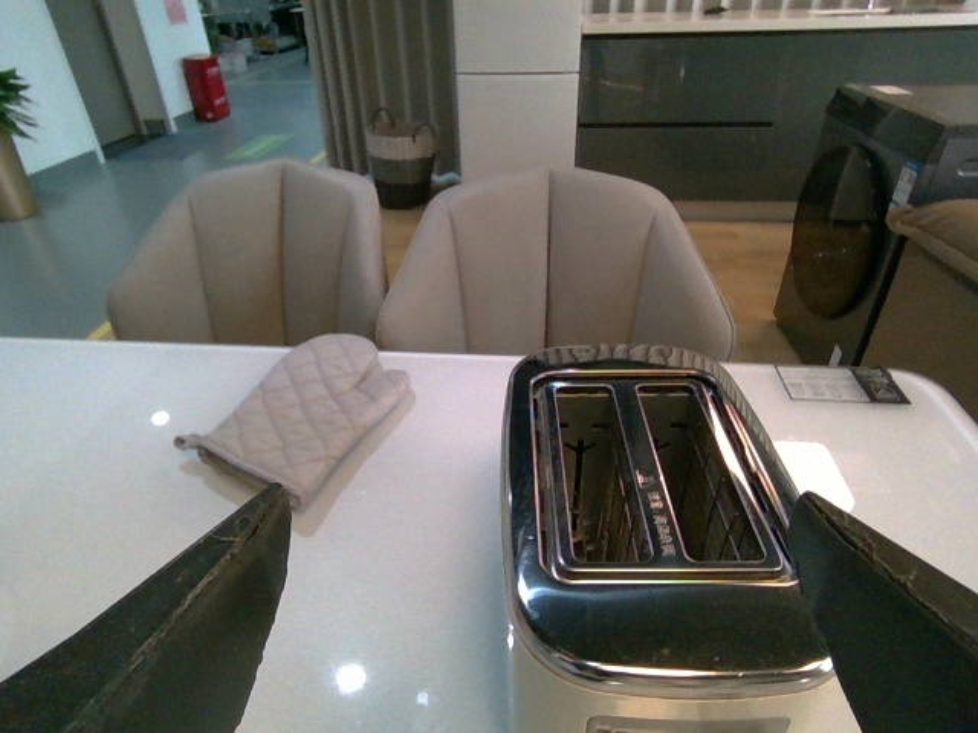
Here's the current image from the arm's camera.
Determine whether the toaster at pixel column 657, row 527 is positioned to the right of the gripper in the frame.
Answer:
Yes
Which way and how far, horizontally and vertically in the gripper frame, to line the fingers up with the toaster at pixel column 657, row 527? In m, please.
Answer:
Right: 0.076 m, then down: 0.148 m
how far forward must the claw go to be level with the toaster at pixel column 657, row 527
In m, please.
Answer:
Approx. 0.147 m
